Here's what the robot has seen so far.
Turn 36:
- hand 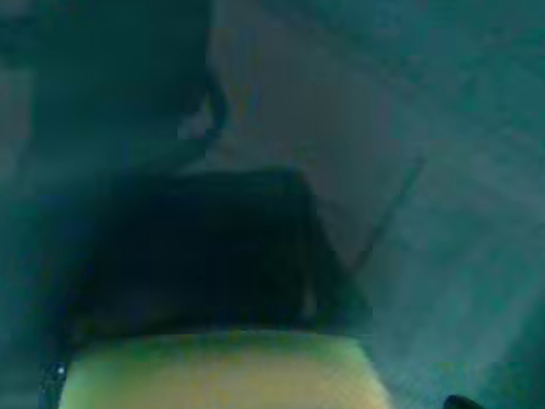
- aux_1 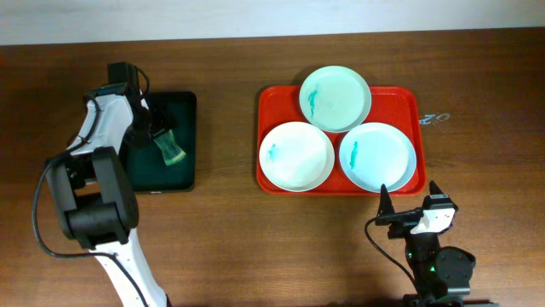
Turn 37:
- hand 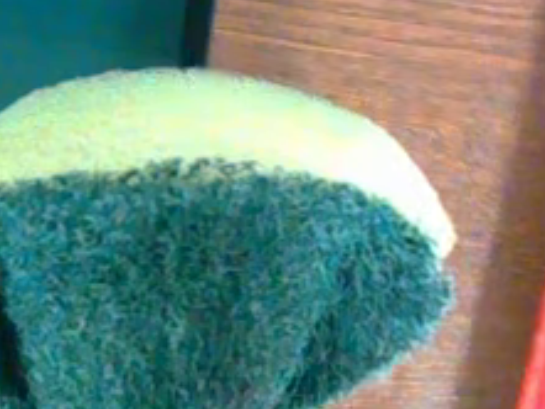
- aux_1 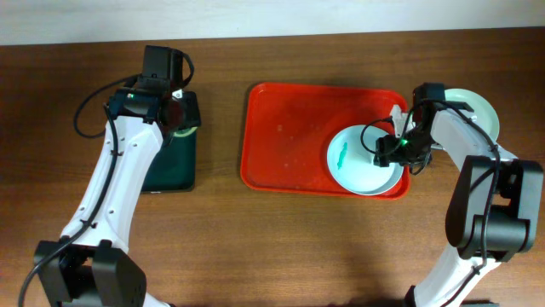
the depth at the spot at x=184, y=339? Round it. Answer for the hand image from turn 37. 7 cm
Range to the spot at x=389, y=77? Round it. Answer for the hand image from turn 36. 10 cm
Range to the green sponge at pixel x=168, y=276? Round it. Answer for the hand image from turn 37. 7 cm
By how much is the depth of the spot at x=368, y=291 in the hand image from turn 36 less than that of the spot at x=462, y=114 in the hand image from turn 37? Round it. 18 cm
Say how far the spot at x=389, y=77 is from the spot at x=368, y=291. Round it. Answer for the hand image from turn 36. 4 cm
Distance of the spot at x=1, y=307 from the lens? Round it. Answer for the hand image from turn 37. 7 cm
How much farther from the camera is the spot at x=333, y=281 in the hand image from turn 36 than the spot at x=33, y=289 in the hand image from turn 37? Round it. 4 cm
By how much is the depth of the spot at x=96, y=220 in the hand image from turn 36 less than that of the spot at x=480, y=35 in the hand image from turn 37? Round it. 20 cm
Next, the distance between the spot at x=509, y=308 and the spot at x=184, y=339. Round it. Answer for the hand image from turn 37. 24 cm
